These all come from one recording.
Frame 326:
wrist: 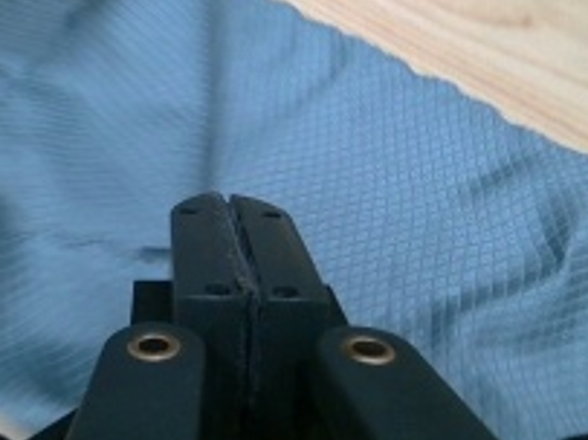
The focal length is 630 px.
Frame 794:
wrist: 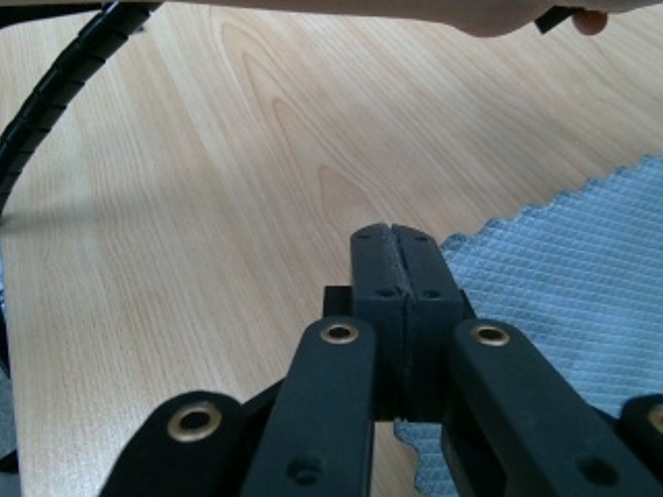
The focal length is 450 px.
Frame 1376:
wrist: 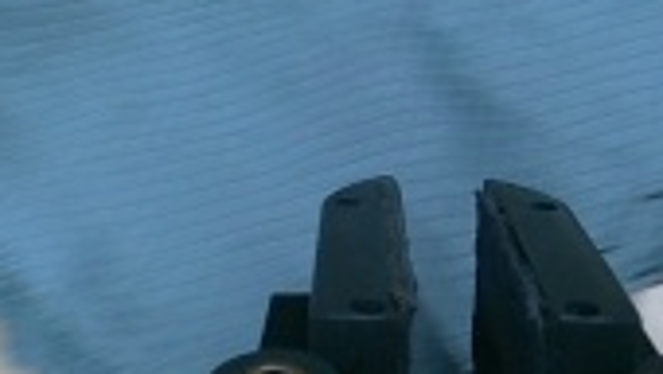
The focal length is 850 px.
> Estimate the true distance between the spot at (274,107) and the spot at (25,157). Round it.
4cm
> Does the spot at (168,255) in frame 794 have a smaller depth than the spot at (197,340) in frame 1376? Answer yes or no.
No
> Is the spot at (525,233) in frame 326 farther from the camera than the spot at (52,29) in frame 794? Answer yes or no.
No
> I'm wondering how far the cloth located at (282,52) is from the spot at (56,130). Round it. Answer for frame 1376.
4cm
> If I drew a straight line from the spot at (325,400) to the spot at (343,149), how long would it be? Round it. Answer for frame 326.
12cm
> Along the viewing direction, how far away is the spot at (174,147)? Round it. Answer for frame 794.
22cm
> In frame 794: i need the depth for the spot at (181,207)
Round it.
20cm
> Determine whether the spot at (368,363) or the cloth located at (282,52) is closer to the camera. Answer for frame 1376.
The spot at (368,363)
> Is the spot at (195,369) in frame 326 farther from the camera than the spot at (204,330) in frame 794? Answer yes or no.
No
